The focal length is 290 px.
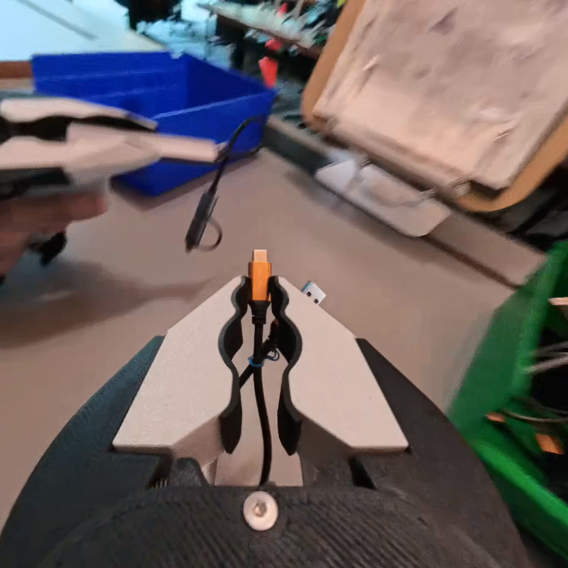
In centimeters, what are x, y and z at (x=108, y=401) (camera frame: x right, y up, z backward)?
(-4.4, -2.9, -6.7)

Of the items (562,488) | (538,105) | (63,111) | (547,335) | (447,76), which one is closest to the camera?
(63,111)

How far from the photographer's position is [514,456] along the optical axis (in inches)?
10.53

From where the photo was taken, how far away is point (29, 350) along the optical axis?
215 mm

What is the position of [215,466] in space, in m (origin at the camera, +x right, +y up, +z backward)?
(-0.048, -0.126, -0.188)

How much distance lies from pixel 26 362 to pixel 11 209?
0.115 m

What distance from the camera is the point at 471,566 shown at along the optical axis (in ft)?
0.141

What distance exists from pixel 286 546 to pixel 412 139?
48.3cm

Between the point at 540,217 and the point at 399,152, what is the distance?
171.5cm

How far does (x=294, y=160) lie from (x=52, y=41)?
0.638 meters

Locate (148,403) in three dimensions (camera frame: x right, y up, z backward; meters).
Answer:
(-0.034, -0.030, -0.067)

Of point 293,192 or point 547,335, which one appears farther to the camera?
point 293,192

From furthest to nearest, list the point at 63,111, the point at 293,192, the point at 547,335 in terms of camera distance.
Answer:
the point at 293,192
the point at 547,335
the point at 63,111

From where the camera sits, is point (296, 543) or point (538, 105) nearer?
point (296, 543)

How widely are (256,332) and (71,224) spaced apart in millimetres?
308

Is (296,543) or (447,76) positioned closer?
(296,543)

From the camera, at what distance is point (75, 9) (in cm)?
94.0

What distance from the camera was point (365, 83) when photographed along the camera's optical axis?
0.448m

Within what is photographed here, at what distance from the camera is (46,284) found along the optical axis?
26.1 cm

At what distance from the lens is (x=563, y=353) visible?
0.838ft

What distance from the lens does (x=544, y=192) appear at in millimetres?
2705

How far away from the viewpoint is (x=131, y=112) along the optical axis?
51.1cm

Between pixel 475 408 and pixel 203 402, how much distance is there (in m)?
0.237
